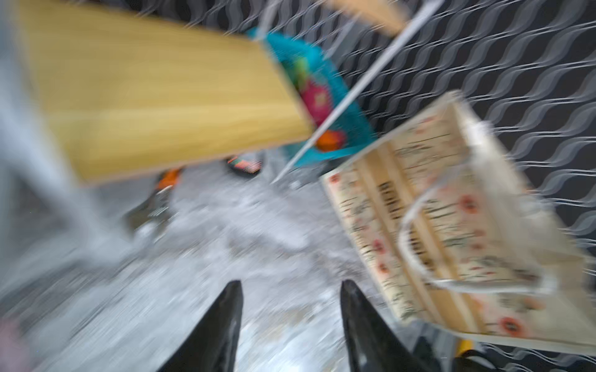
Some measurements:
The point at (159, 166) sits 19.2 centimetres from the camera.
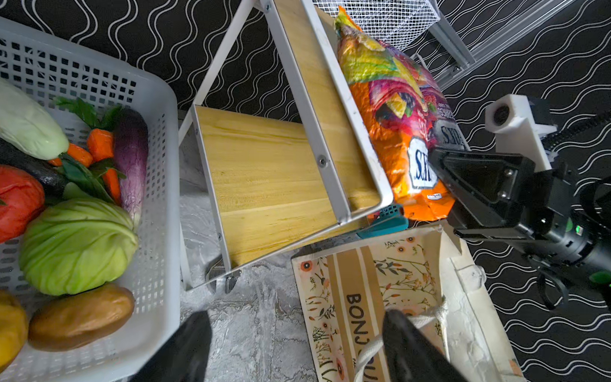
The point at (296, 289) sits 51.6 centimetres from the camera.
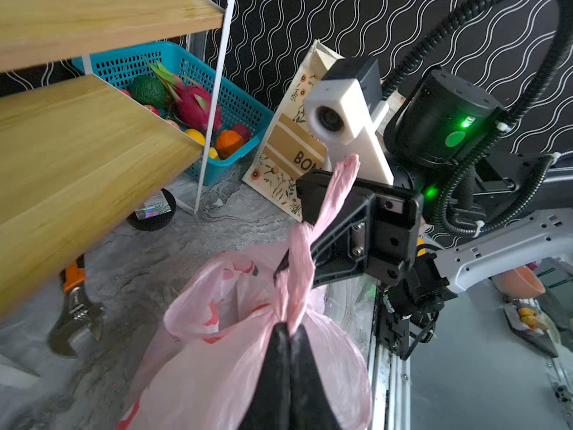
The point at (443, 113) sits 19.0 centimetres from the camera.
